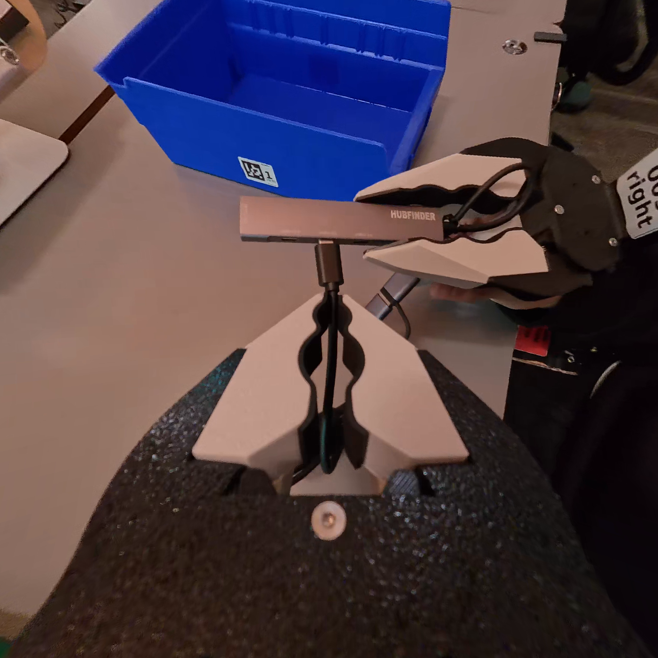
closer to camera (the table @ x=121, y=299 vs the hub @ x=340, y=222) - The hub.
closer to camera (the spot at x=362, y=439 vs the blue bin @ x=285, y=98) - The spot at x=362, y=439.
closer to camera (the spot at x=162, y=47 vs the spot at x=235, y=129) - The spot at x=235, y=129.
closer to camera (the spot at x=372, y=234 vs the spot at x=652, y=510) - The spot at x=372, y=234.
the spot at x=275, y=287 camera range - 294 mm.
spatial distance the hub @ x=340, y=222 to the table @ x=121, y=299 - 270 mm.
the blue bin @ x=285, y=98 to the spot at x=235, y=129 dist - 185 mm.
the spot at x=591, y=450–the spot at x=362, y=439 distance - 319 mm.
